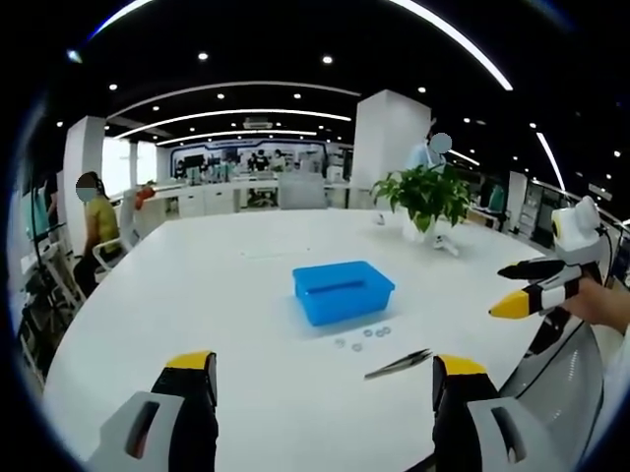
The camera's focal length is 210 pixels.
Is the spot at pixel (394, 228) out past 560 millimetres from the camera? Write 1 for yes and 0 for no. 1
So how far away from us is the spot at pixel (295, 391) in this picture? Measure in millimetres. Maybe 219 millimetres.
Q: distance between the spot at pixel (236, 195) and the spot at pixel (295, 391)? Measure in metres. Around 2.959 metres.
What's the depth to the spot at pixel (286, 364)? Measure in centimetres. The depth is 26.0 centimetres.
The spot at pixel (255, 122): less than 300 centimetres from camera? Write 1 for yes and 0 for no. 0
